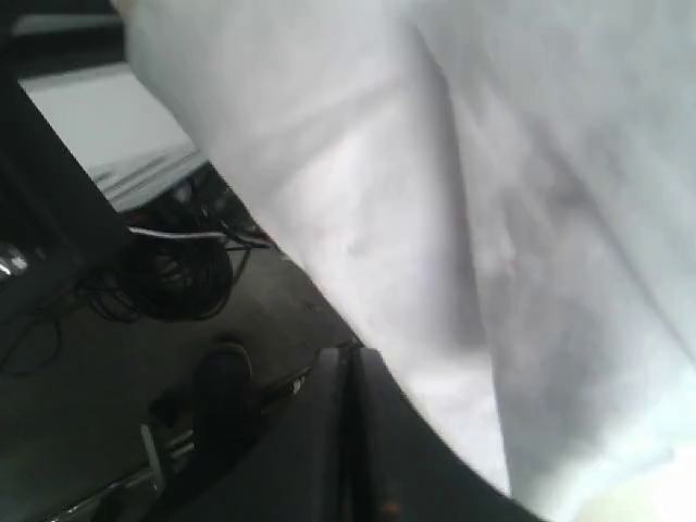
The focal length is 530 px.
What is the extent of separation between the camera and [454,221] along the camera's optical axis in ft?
0.486

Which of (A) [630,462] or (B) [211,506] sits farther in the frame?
(A) [630,462]

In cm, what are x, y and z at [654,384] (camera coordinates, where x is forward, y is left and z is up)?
(14.9, -8.5, -4.0)

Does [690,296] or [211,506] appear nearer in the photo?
[211,506]

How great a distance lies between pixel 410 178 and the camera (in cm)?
14.5

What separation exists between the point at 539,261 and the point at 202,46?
0.105m

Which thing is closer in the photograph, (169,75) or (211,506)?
(211,506)

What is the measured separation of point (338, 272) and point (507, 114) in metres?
0.063

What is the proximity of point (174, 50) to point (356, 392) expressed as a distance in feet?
0.325

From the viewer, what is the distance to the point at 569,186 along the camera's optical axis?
5.41 inches

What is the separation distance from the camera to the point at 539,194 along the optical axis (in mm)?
140

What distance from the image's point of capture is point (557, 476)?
0.552 feet

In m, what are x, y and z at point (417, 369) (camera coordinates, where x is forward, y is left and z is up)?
(0.171, -0.022, -0.041)

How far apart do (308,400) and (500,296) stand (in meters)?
0.080

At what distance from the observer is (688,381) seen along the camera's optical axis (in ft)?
0.487

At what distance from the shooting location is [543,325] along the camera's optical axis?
152mm

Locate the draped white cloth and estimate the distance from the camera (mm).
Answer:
[489, 216], 145 mm

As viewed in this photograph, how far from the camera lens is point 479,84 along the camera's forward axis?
13.3 cm
